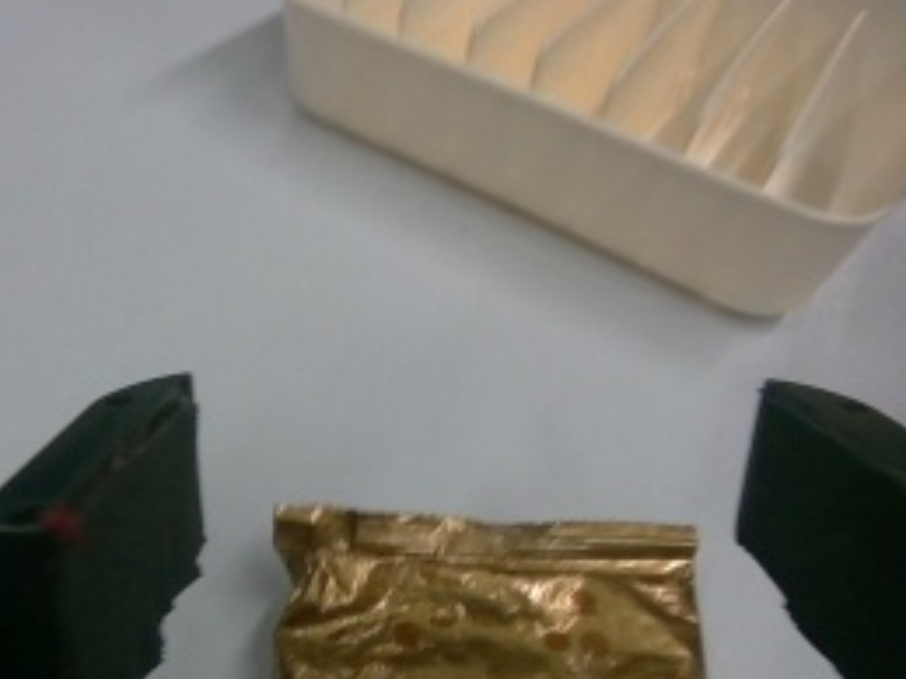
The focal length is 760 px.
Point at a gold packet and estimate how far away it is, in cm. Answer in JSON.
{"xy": [491, 677], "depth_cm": 15.0}
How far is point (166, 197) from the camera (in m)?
0.27
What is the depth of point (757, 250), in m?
0.23
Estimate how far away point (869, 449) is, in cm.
7.9
